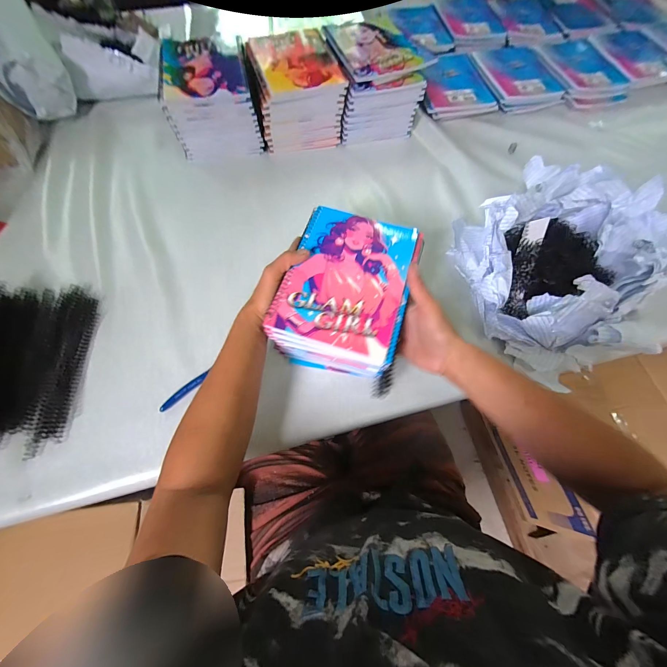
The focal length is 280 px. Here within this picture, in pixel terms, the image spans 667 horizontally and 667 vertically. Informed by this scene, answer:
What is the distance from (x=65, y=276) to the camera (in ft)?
1.559

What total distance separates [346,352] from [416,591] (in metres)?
0.210

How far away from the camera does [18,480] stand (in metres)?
0.364

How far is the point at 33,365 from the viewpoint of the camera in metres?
0.401

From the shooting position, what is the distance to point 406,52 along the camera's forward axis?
1.847 ft

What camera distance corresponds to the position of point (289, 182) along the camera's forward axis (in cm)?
57.9

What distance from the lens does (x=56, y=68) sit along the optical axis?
0.544m

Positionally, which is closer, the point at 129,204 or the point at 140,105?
the point at 129,204

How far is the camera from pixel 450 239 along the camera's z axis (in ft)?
1.635

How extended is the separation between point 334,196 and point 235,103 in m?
0.237

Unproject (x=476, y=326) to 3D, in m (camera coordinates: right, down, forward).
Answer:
(0.229, -0.011, 0.456)

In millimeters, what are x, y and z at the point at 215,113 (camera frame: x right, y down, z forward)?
(-217, -406, 525)

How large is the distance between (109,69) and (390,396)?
853 mm

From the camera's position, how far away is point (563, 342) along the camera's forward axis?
41.3 centimetres

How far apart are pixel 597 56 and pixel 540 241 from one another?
67.7 cm

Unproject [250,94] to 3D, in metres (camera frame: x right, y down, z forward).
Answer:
(-0.150, -0.430, 0.513)

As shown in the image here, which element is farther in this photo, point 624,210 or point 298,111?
point 298,111

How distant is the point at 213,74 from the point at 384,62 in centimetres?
32.4

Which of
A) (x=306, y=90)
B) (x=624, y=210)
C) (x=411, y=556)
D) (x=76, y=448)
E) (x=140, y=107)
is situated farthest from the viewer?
(x=140, y=107)

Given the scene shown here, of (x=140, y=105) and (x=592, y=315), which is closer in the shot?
(x=592, y=315)

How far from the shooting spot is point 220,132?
1.825 feet

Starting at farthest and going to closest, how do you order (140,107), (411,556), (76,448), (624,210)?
1. (140,107)
2. (624,210)
3. (76,448)
4. (411,556)

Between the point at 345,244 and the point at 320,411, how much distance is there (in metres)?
0.235
